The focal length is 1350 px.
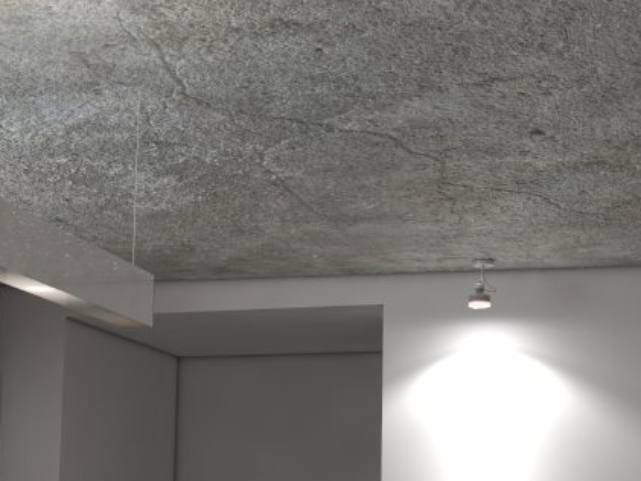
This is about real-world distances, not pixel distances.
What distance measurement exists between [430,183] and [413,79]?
0.89 metres

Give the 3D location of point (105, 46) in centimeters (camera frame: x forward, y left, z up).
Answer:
(268, 43, 39)

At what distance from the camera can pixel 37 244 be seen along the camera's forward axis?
7.58 feet

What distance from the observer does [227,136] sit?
3307 mm

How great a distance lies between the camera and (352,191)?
12.6 ft

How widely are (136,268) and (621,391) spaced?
2.54m

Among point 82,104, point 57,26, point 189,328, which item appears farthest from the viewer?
point 189,328

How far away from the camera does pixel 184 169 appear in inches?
143

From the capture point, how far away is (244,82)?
2.91 metres

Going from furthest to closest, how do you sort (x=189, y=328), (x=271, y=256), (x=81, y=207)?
(x=189, y=328), (x=271, y=256), (x=81, y=207)

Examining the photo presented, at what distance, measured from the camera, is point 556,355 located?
490 centimetres

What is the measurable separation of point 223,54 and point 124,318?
570 millimetres

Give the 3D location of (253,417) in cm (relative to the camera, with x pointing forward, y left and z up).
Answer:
(653, 32, -86)

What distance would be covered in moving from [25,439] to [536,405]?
6.57ft

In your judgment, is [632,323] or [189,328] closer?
[632,323]

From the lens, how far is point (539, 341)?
16.2 feet

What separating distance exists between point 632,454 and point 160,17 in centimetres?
287

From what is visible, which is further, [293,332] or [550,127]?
[293,332]

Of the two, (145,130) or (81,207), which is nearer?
(145,130)

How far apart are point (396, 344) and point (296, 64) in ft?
7.84

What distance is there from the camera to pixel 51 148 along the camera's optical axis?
342 centimetres

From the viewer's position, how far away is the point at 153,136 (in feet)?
10.9

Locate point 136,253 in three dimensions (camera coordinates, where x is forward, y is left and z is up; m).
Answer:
(4.78, 0.65, -0.04)
